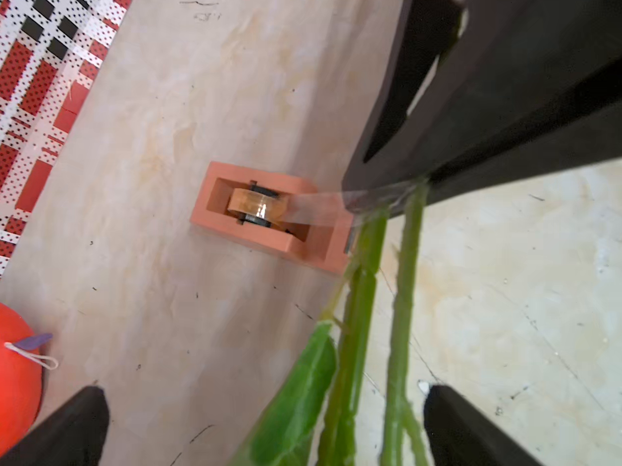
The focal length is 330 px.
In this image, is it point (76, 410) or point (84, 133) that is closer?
point (76, 410)

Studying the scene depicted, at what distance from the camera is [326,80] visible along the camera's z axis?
0.903ft

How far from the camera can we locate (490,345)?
20.1cm

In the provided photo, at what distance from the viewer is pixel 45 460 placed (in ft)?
0.21

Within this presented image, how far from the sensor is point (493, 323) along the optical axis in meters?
0.20

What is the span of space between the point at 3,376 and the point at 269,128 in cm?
29.4

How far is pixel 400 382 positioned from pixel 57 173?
45.6 cm

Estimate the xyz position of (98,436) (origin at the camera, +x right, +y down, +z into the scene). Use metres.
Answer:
(-0.059, 0.053, 0.087)

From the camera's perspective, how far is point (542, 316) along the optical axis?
0.645ft

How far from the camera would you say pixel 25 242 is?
1.193 feet

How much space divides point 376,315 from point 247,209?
10.2 centimetres

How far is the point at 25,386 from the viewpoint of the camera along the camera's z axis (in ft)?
0.86

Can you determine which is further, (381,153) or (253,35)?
(253,35)

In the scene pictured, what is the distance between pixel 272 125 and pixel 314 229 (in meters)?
0.12

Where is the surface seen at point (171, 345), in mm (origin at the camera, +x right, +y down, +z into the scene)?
(-115, 86, 264)

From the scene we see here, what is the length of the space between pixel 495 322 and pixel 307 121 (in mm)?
181

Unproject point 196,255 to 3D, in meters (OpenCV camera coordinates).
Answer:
(-0.098, 0.017, 0.276)

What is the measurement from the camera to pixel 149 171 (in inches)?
12.58

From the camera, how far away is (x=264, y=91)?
0.29m

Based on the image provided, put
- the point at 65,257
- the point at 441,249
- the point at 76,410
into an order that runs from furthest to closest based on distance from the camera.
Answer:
1. the point at 65,257
2. the point at 441,249
3. the point at 76,410

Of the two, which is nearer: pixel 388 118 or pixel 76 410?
pixel 76 410

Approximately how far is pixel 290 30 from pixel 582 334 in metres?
0.29

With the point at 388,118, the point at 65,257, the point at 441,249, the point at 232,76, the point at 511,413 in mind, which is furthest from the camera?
the point at 65,257
